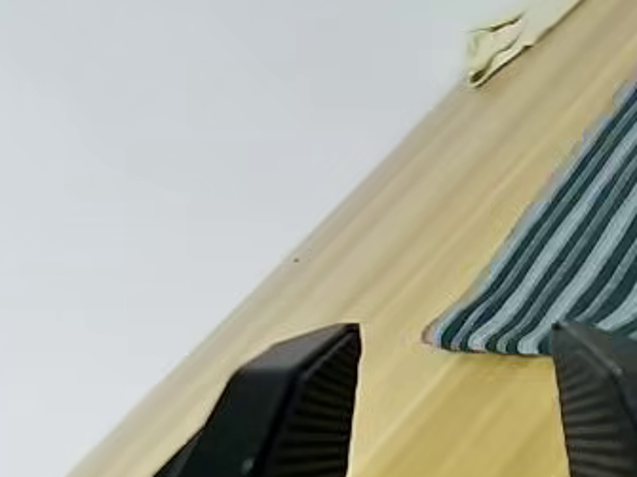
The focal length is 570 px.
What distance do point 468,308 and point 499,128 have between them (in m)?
0.236

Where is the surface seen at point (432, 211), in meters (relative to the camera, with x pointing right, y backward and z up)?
(0.088, -0.439, 0.021)

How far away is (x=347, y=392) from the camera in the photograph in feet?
0.292

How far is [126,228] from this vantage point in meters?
0.672

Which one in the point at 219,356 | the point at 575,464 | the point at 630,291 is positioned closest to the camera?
the point at 575,464

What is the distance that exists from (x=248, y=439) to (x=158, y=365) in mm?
660

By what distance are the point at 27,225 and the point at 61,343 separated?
0.127 metres

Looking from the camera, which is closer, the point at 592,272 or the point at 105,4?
the point at 592,272

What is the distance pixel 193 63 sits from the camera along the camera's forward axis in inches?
25.95

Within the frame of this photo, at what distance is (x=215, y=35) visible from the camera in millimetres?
659

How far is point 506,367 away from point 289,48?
20.96 inches

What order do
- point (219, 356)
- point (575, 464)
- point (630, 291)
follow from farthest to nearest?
point (219, 356)
point (630, 291)
point (575, 464)

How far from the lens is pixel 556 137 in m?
0.354

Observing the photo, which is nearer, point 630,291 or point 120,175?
point 630,291

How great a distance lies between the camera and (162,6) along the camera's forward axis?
0.647 metres

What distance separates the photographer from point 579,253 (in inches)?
9.22

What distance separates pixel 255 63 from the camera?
2.197 ft

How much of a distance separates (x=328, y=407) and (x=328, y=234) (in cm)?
54.5

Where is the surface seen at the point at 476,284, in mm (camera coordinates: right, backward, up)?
(82, -291, -24)

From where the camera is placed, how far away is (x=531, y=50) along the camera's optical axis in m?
0.561

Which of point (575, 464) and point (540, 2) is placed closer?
point (575, 464)

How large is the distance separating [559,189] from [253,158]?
1.451 ft

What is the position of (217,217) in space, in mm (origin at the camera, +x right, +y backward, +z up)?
(-110, -687, 23)
